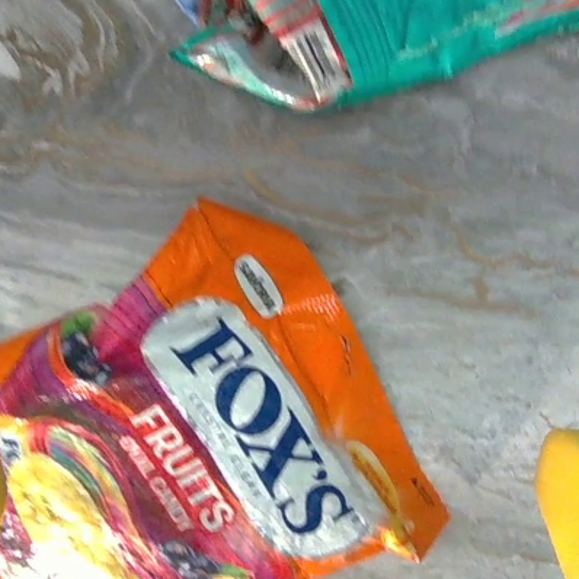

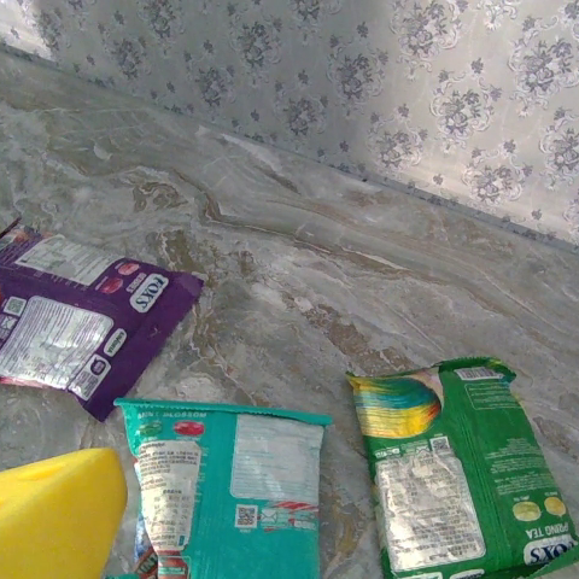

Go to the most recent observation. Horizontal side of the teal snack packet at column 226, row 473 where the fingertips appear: right
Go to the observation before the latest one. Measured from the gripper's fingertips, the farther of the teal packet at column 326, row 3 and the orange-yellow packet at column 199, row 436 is the teal packet.
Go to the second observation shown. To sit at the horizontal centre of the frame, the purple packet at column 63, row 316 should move right.
